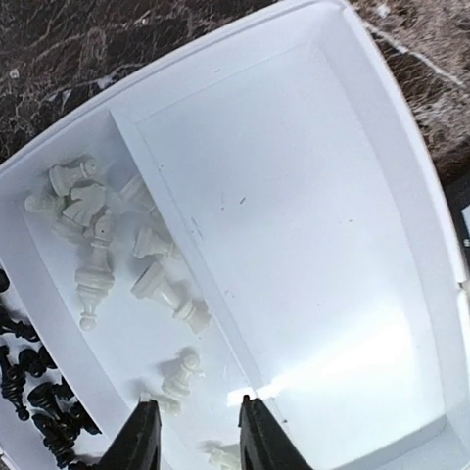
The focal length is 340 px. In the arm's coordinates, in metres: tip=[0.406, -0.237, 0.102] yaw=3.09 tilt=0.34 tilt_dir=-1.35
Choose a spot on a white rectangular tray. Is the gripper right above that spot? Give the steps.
White rectangular tray: at (271, 139)
Going straight down, the gripper lands at: (212, 330)
Offset right in the picture ~ 0.029 m
Offset up in the picture ~ 0.093 m
Picture right, in the arm's axes = (cos(yaw), sin(yaw)) = (cos(3.09), sin(3.09)) = (-0.999, 0.052)
Picture up, in the arm's axes = (-sin(yaw), cos(yaw)) = (-0.052, -0.999)
Move = offset right * picture right + offset up * picture up = 0.029 * (-0.999, 0.052) + 0.093 * (-0.052, -0.999) = (-0.034, -0.091) m
Goal = tip + move = (0.406, -0.237) + (-0.034, -0.091) = (0.372, -0.328) m
Distance to move = sqrt((-0.034)**2 + (-0.091)**2) = 0.097 m
Lined up (within 0.02 m)? 0.097 >= 0.02, so no
